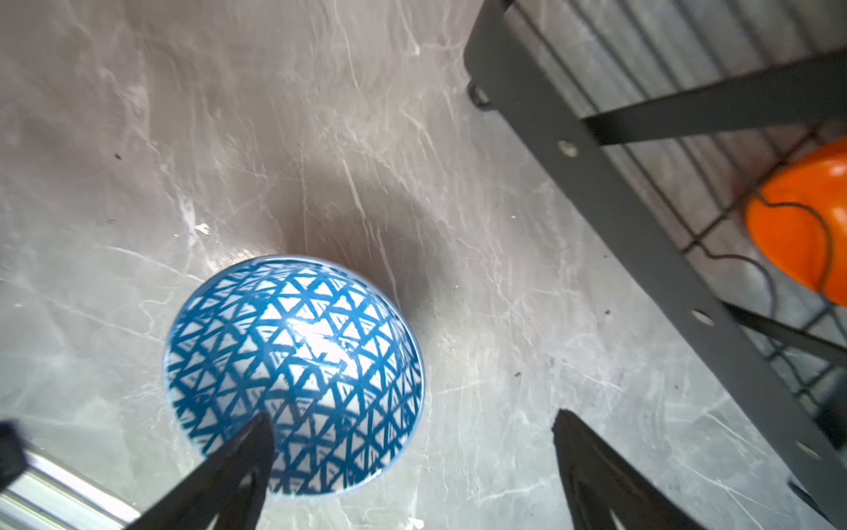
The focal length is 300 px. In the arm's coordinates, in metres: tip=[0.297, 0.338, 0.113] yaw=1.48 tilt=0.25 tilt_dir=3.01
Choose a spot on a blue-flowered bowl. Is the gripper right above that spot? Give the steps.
Blue-flowered bowl: at (289, 339)
Spot straight below the gripper: (409, 354)
Offset right in the picture ~ -0.070 m
Offset up in the picture ~ -0.012 m (as if seen from straight overhead; perspective puts the point's pixel above the landing spot)
Picture right, in the arm's axes = (cos(yaw), sin(yaw)) = (cos(1.48), sin(1.48)) = (0.091, 0.996)
Picture up, in the arm's axes = (-sin(yaw), cos(yaw)) = (-0.996, 0.091)
Move = offset right * picture right + offset up * picture up = -0.070 * (0.091, 0.996) + (-0.012) * (-0.996, 0.091) = (0.006, -0.071) m
Goal = tip + move = (0.297, 0.338) + (0.006, -0.071) = (0.303, 0.267) m
Distance to move = sqrt(0.006**2 + (-0.071)**2) = 0.071 m
Lined up (within 0.02 m)? 0.071 >= 0.02, so no
